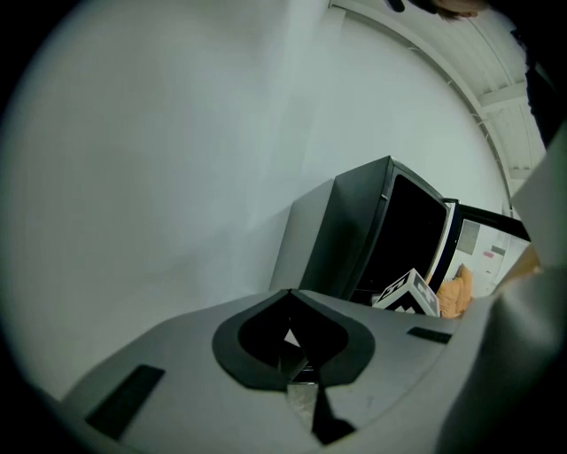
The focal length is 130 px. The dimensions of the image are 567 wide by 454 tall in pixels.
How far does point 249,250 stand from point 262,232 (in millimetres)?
105

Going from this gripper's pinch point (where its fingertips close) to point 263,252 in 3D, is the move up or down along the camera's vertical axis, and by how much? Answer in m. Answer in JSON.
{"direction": "down", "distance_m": 0.069}

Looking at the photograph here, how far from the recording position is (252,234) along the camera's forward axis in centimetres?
57.5

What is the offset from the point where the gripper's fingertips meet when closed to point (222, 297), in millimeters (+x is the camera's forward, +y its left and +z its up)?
(321, 242, -213)

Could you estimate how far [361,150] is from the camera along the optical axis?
0.577 meters

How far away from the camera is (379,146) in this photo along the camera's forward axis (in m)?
0.573

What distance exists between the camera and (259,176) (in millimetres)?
519

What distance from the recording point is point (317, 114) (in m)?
0.532

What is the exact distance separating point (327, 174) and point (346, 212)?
26.3 centimetres

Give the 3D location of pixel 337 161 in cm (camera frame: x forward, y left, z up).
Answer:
(58.7, -24.9, 30.7)

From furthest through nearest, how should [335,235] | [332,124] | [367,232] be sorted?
[332,124]
[335,235]
[367,232]

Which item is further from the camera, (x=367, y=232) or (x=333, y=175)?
(x=333, y=175)

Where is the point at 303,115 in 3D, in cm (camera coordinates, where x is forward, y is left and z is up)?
(48.6, -7.4, 47.9)

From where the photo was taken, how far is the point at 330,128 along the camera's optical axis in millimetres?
550

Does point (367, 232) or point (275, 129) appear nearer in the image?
point (367, 232)

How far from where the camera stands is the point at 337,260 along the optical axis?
1.337ft

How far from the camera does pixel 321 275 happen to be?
1.623 feet

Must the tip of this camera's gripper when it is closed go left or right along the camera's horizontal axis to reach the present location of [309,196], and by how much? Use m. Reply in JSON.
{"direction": "right", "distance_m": 0.102}

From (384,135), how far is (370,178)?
53.7 centimetres

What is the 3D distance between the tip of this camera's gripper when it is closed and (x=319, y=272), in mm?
450

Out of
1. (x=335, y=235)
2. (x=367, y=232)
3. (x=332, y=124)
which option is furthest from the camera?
(x=332, y=124)

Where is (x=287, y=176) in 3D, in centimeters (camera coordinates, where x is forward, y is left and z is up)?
(53.4, -0.4, 20.0)

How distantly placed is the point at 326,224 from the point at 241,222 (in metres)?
0.356

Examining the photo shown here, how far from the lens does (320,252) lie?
1.857 ft

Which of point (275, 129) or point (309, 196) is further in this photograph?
point (309, 196)

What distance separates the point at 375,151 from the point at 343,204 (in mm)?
425

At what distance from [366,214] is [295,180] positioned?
32.0cm
